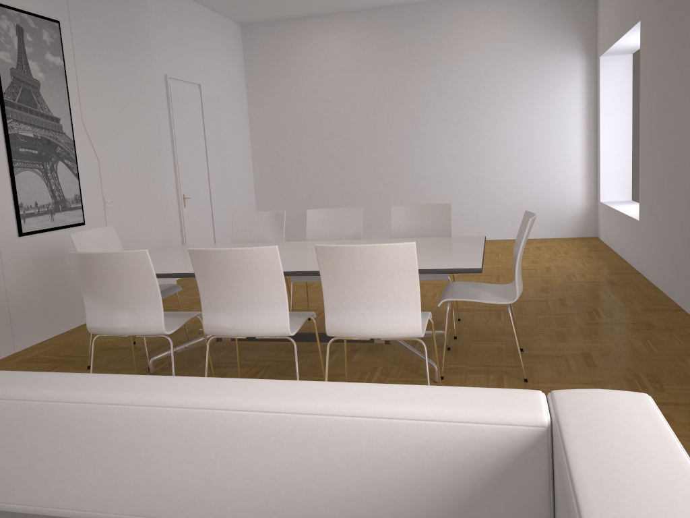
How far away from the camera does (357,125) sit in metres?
9.12

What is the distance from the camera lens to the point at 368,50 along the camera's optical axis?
891 centimetres

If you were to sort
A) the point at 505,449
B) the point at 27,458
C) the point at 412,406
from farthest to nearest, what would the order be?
the point at 27,458, the point at 412,406, the point at 505,449

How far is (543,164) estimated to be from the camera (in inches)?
337

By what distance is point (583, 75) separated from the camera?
826cm

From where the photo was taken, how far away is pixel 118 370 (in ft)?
13.3

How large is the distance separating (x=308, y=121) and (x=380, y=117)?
44.5 inches

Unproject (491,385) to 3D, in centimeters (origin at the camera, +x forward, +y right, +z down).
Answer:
(337, 83, 78)

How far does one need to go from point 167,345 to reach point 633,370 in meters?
3.22

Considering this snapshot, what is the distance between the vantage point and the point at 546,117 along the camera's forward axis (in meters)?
8.45

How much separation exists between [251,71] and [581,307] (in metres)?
6.53

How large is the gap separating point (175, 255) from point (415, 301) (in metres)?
2.06

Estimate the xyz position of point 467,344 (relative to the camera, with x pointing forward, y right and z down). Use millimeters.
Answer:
(4126, 849, 675)

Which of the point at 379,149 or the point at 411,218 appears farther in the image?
the point at 379,149

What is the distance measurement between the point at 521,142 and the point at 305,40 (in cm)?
359

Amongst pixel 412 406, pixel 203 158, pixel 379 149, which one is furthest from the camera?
pixel 379 149

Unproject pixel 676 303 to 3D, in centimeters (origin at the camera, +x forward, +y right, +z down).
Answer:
(481, 267, 46)

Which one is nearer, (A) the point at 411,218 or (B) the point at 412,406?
(B) the point at 412,406

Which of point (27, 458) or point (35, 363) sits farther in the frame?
point (35, 363)

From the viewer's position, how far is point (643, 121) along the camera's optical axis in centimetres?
574

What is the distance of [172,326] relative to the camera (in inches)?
130

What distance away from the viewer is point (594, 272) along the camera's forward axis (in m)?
6.19

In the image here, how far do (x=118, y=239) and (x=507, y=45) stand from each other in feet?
20.6
